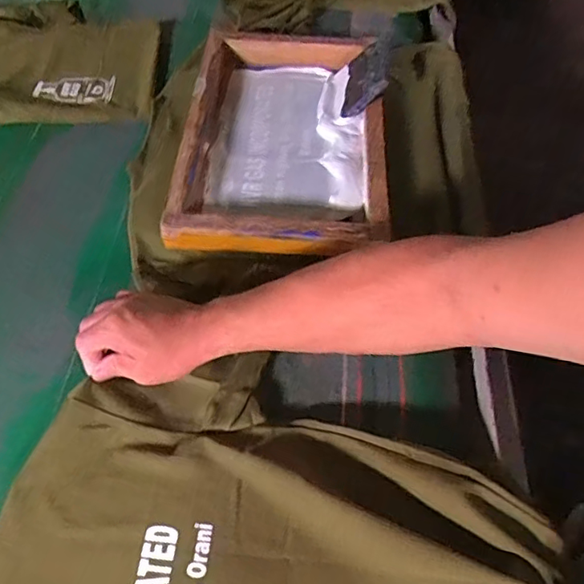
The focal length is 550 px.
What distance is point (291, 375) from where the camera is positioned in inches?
23.56

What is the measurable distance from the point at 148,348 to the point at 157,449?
103mm

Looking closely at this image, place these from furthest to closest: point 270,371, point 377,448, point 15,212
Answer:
point 15,212 → point 270,371 → point 377,448

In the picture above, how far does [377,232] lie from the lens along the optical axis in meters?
0.641

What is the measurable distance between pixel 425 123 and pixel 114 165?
465mm

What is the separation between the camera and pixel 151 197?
0.705m

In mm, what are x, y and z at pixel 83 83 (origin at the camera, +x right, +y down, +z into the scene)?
(-338, -337, 887)

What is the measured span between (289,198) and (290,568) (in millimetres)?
449

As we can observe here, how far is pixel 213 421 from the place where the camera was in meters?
0.556

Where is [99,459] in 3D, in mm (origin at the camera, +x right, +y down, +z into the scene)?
(-183, 159, 522)

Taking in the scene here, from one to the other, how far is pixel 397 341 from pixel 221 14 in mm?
823

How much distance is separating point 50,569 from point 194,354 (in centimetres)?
21.7

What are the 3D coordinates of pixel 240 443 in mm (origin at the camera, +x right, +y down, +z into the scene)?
(-51, 148, 538)

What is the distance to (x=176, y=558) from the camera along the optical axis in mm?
478

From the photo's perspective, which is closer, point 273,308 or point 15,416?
point 273,308

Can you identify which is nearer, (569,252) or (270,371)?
(569,252)

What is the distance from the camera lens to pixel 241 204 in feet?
2.411

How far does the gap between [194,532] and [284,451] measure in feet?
0.362

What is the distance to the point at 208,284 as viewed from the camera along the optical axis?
25.38 inches

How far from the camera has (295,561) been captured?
479 millimetres

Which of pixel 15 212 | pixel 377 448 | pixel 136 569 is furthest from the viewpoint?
pixel 15 212

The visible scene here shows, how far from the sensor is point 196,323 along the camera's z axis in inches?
20.13

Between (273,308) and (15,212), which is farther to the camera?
(15,212)
